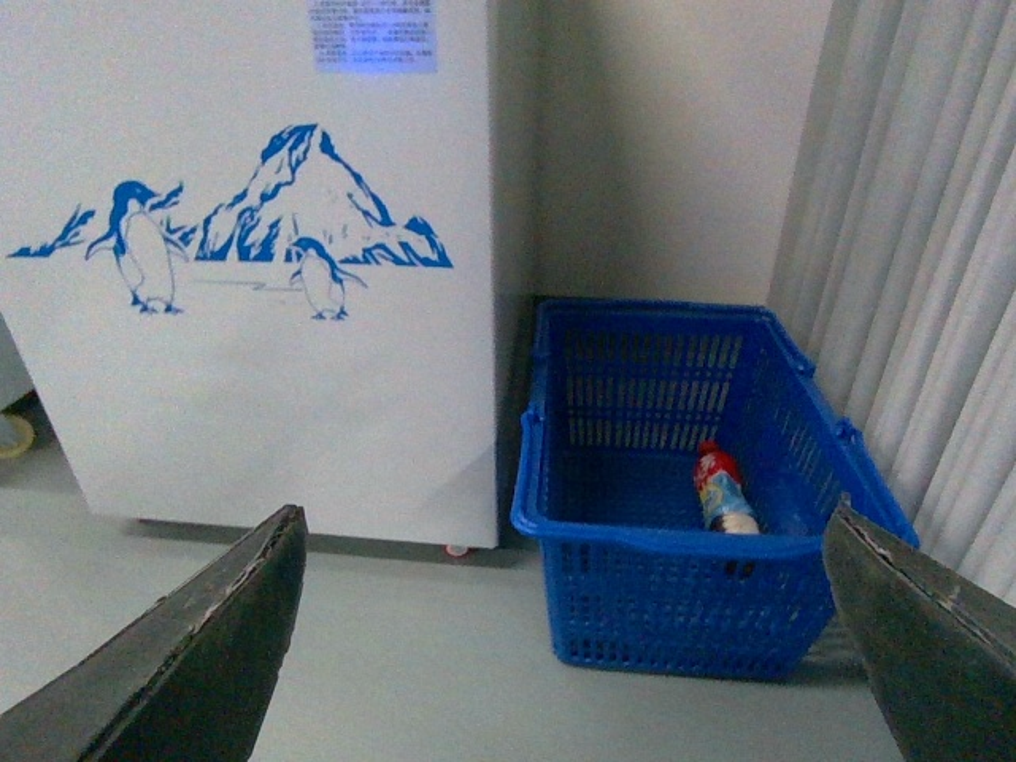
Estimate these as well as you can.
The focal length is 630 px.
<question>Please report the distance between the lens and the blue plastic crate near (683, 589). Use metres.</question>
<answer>0.594 m</answer>
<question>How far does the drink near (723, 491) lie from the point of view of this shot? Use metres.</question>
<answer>0.798 m</answer>
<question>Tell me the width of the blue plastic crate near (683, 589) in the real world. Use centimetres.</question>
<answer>32.5 cm</answer>
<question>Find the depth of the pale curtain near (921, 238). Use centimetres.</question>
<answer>61.2 cm</answer>
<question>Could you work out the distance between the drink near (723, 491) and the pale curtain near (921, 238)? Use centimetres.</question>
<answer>35.8 cm</answer>
